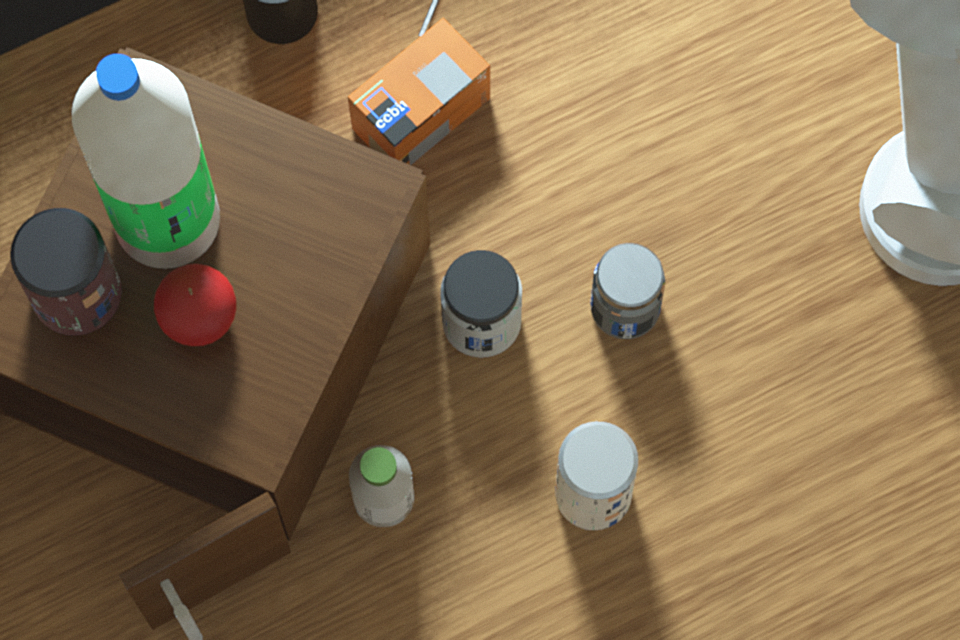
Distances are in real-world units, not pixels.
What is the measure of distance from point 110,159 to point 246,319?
0.842 ft

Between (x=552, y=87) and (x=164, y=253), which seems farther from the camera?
(x=552, y=87)

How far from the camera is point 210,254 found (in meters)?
2.235

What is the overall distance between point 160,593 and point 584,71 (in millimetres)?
626

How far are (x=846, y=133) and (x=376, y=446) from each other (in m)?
0.528

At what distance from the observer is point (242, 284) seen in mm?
2227

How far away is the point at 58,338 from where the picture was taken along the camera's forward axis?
7.264 feet

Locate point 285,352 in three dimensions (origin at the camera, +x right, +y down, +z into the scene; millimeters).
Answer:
(-158, 26, 2210)

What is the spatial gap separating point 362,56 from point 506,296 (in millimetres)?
312

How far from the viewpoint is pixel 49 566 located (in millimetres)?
2335

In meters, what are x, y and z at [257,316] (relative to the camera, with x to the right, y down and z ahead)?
(-0.182, -0.003, 2.219)

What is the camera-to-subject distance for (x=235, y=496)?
2.344 m

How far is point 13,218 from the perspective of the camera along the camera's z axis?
243.0 cm

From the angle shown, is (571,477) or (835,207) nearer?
(571,477)

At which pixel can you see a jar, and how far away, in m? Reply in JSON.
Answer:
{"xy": [627, 291], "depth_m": 2.308}

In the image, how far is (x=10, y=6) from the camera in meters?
2.787

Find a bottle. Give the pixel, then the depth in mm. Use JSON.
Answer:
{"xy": [147, 161], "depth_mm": 2007}

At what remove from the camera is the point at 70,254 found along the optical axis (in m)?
2.119
